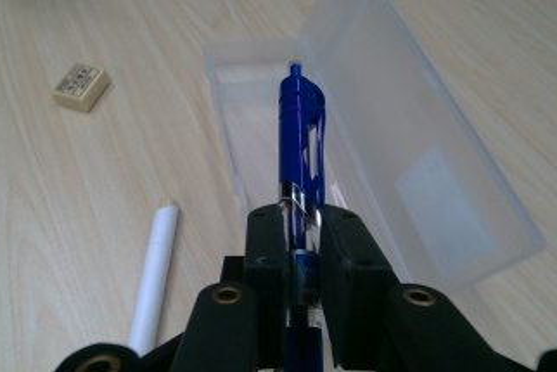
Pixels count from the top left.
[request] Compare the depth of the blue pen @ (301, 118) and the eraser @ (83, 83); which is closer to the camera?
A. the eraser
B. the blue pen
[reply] B. the blue pen
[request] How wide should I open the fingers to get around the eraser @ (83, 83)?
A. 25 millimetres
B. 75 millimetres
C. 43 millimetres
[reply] A. 25 millimetres
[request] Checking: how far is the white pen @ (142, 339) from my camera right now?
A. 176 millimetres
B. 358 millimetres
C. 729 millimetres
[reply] A. 176 millimetres
